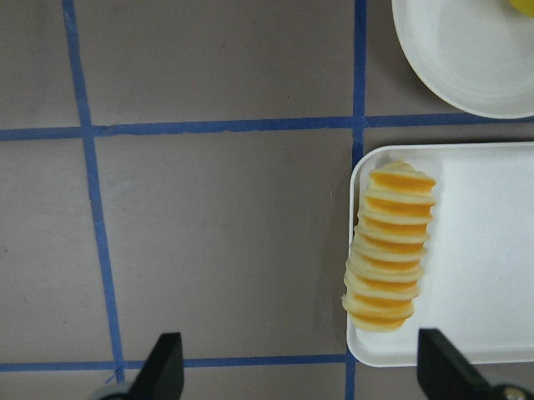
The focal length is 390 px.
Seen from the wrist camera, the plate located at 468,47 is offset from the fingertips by 15.3 cm right.
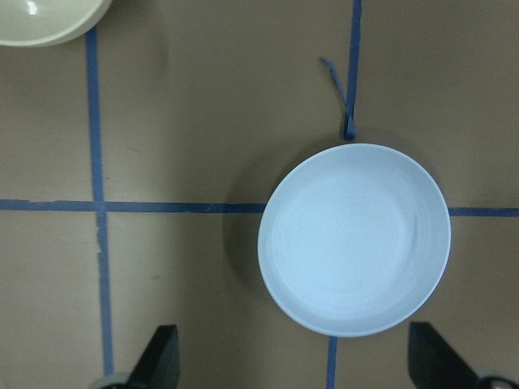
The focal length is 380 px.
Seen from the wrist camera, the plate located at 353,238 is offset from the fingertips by 9.8 cm right.
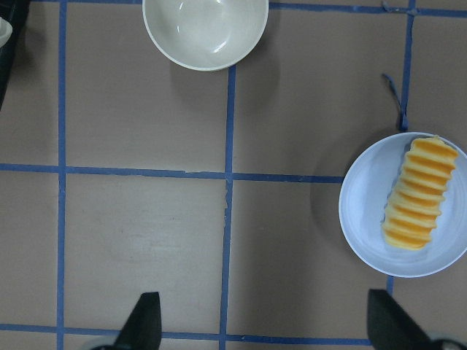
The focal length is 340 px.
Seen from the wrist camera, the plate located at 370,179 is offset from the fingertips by 18.0 cm right.
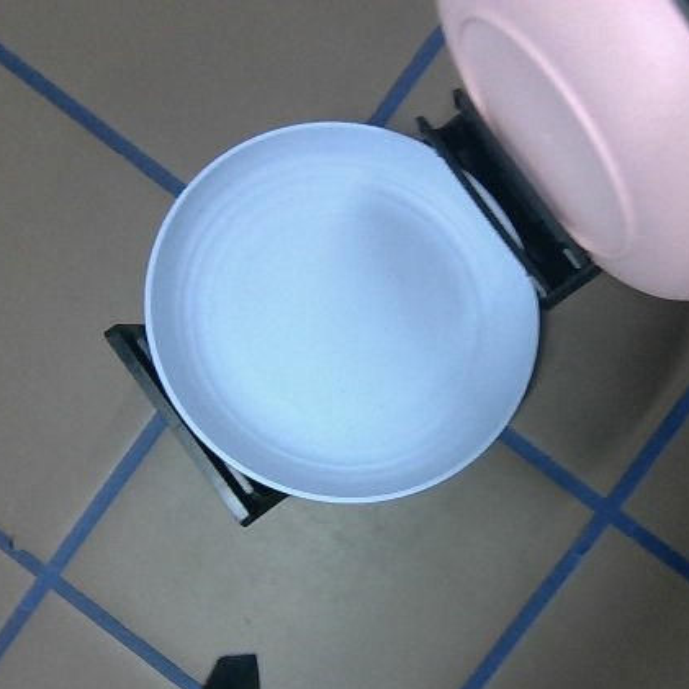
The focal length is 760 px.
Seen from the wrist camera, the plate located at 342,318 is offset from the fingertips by 5.7 cm left.
